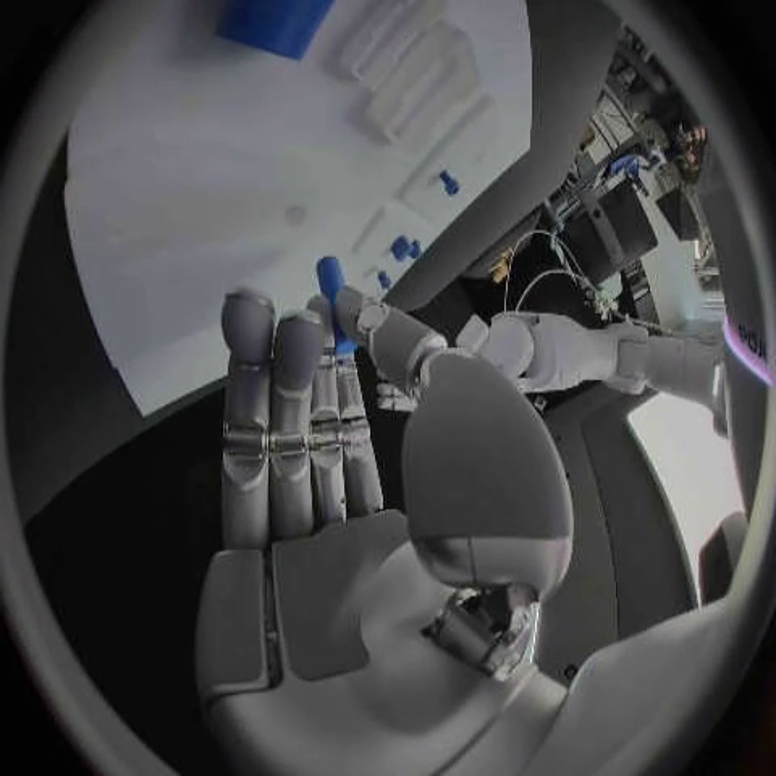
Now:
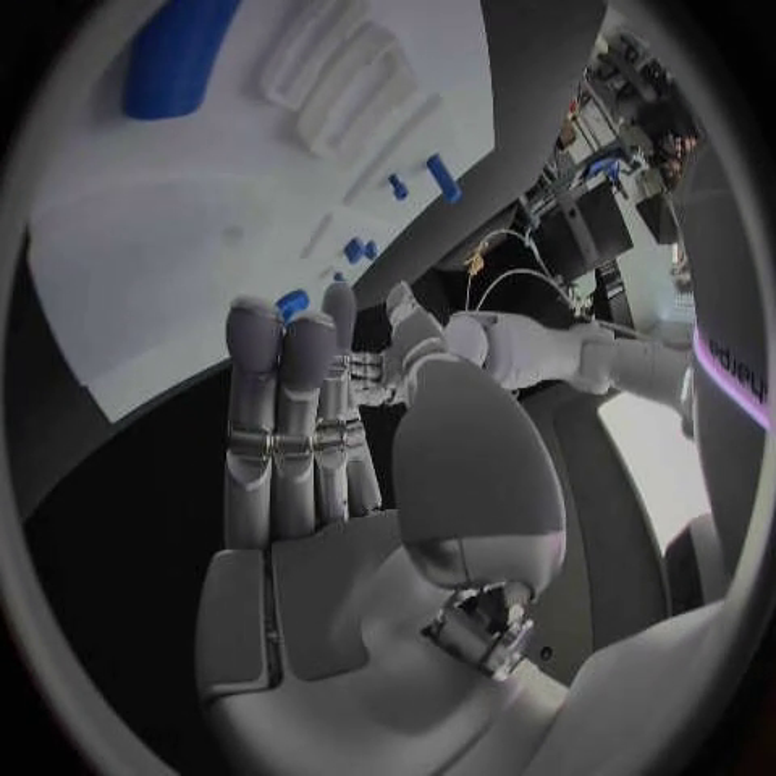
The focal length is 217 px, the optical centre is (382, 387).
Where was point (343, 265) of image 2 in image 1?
[387, 264]
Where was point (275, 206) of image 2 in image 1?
[336, 192]
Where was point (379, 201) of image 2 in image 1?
[427, 198]
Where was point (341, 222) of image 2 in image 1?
[392, 218]
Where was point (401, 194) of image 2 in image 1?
[453, 190]
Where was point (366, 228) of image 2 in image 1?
[412, 226]
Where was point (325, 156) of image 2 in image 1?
[387, 146]
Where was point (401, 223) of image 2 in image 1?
[443, 224]
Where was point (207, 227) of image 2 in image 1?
[269, 205]
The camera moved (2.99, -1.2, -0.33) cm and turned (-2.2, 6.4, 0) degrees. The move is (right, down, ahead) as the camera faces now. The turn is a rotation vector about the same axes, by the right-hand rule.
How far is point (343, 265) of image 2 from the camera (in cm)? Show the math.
In image 1: (387, 264)
Lens distortion: too large to triangulate
Depth by eye ≈ 28.9 cm
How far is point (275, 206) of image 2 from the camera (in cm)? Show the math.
In image 1: (336, 192)
Lens distortion: too large to triangulate
Depth by eye ≈ 12.4 cm
